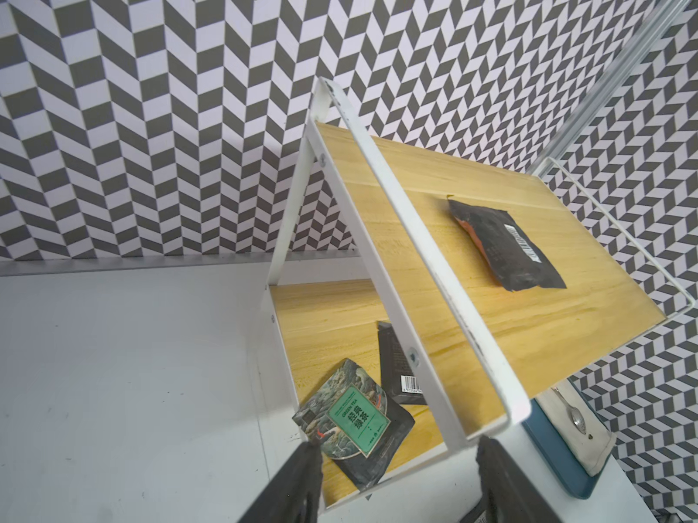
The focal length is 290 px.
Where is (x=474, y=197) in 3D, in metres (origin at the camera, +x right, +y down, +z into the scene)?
(0.101, -0.048, 0.225)

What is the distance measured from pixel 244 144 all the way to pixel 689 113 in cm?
76.1

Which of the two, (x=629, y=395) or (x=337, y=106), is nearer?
(x=337, y=106)

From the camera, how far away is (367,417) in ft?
0.829

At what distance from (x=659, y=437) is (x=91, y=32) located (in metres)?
1.039

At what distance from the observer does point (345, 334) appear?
30.1cm

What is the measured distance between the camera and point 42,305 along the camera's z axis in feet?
1.287

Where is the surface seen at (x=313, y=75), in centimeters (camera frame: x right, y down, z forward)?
(-4.1, -21.5, 37.7)

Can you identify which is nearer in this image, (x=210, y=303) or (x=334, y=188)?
(x=334, y=188)

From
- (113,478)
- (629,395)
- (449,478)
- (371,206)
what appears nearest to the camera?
(371,206)

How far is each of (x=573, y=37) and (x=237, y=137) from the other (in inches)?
22.20

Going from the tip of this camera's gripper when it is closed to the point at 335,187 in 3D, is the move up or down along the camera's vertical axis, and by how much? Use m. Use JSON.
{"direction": "up", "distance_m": 0.092}

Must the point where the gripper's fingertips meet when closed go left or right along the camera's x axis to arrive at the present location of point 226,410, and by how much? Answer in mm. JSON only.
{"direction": "left", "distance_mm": 156}

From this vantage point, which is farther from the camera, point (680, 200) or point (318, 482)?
point (680, 200)

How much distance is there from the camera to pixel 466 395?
0.108m

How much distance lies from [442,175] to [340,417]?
0.205 meters

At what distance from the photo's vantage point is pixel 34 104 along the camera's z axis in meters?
0.316

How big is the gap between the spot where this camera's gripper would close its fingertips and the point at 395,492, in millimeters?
386

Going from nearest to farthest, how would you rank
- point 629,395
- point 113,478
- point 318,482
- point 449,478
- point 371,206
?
point 318,482 < point 371,206 < point 113,478 < point 449,478 < point 629,395

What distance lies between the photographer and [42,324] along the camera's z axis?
0.380m

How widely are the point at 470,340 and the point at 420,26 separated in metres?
0.419

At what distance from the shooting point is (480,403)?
0.107 m

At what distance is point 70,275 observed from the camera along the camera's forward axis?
1.373ft

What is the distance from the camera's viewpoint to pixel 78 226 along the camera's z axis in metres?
0.410

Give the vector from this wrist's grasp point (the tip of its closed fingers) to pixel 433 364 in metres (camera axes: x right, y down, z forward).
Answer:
(0.024, -0.016, 0.018)

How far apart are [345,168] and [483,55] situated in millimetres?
416

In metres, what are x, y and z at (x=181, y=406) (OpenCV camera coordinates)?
(-0.192, 0.159, 0.355)
